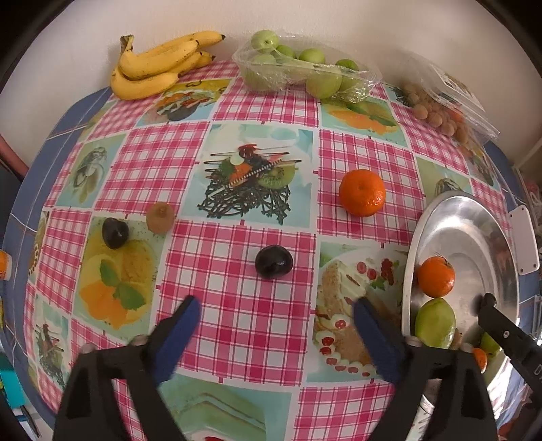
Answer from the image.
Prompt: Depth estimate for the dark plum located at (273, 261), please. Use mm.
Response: around 140 mm

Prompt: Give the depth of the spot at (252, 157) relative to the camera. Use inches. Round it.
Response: around 8 in

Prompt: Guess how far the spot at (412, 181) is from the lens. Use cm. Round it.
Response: around 19 cm

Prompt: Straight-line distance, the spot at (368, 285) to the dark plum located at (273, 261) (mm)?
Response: around 82 mm

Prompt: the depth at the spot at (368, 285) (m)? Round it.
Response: around 0.16 m

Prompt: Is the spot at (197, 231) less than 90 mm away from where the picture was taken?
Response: no

